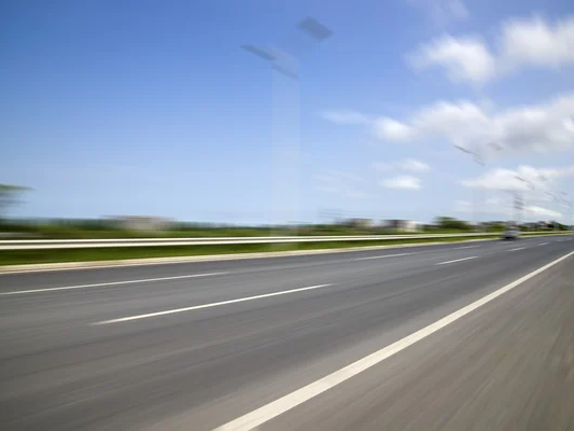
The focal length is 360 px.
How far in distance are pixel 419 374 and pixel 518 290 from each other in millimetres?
6362

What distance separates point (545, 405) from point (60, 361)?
4.42 m

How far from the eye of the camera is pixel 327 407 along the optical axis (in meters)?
2.74

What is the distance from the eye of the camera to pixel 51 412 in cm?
268

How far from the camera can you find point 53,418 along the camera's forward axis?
8.50 ft

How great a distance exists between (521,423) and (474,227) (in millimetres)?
70904

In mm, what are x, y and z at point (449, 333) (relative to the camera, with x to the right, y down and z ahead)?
(2200, 1596, 4786)

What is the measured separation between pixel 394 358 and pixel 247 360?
5.15ft

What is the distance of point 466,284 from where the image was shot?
29.1 ft

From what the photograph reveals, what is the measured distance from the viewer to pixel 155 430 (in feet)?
8.07

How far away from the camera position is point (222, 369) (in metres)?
3.49

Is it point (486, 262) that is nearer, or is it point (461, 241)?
point (486, 262)

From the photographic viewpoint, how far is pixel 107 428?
97.8 inches

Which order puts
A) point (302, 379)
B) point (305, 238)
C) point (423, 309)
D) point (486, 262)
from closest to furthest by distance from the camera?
point (302, 379)
point (423, 309)
point (486, 262)
point (305, 238)

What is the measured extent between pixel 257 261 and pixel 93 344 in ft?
36.3

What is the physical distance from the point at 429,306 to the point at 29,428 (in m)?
5.83

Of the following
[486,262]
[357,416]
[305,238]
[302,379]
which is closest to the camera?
[357,416]

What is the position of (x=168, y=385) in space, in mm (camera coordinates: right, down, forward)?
(-1014, 1459, 3121)

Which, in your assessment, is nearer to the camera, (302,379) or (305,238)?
(302,379)

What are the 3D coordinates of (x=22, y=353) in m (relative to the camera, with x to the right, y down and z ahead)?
(-2.76, 1.45, 3.84)

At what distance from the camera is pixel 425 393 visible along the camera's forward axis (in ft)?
9.88

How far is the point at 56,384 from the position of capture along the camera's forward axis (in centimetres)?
313
